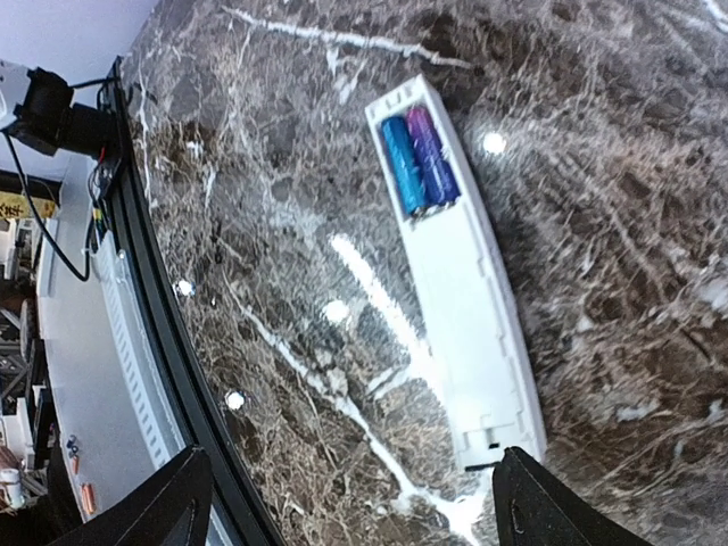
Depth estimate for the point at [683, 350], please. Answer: 0.098 m
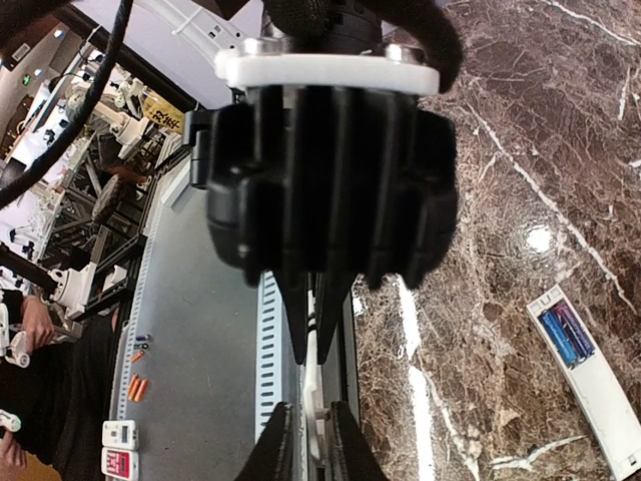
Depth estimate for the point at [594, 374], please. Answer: 0.158 m
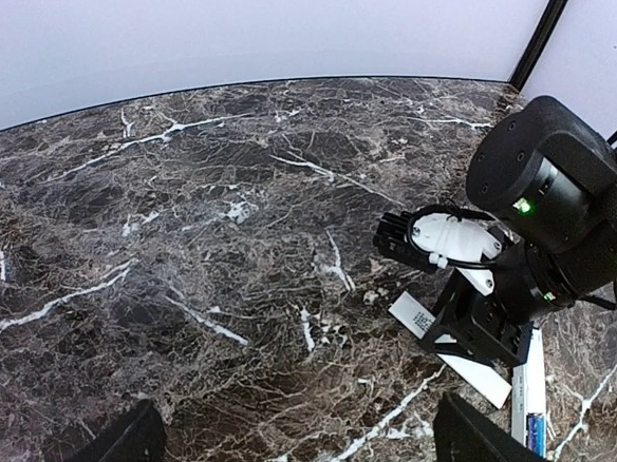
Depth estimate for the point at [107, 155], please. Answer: 0.391 m
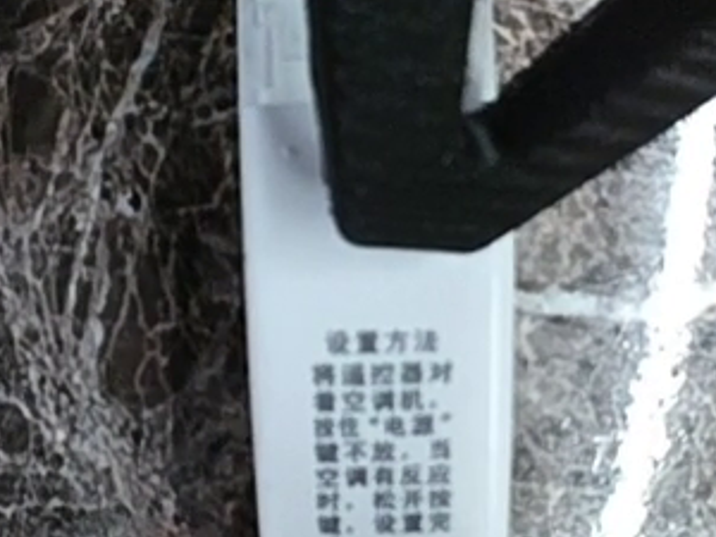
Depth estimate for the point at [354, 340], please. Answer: 0.085 m
